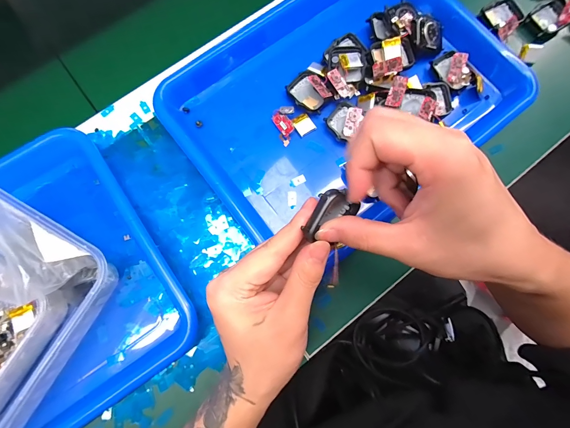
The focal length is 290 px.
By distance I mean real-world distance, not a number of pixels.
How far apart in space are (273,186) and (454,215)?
0.179m

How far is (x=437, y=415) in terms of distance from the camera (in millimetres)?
270

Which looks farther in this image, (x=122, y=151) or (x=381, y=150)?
(x=122, y=151)

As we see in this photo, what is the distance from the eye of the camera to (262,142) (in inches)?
12.03

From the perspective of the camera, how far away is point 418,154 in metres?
0.141

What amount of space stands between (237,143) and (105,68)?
0.701 ft

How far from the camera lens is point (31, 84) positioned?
1.135 feet

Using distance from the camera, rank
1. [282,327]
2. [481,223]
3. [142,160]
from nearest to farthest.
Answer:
1. [481,223]
2. [282,327]
3. [142,160]

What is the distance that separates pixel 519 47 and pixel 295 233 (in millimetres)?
361

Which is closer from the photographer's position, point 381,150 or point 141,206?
point 381,150

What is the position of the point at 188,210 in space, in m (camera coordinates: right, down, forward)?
(-0.099, -0.004, 0.293)

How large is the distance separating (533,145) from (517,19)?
0.144 m

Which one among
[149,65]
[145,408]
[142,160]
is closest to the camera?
[145,408]

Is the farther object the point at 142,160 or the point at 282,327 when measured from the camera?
the point at 142,160

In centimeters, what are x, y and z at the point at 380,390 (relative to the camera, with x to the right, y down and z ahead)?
(11.0, 20.3, 32.8)

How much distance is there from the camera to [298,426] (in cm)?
39.2

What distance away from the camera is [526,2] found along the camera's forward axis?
1.156ft

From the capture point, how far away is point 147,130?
0.313 m

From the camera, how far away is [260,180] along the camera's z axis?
0.295 m

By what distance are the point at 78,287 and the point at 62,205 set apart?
0.340 ft

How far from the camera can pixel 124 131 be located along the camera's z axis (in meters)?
0.310

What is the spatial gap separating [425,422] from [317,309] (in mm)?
147

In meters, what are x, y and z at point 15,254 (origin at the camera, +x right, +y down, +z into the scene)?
(-0.183, 0.027, 0.193)
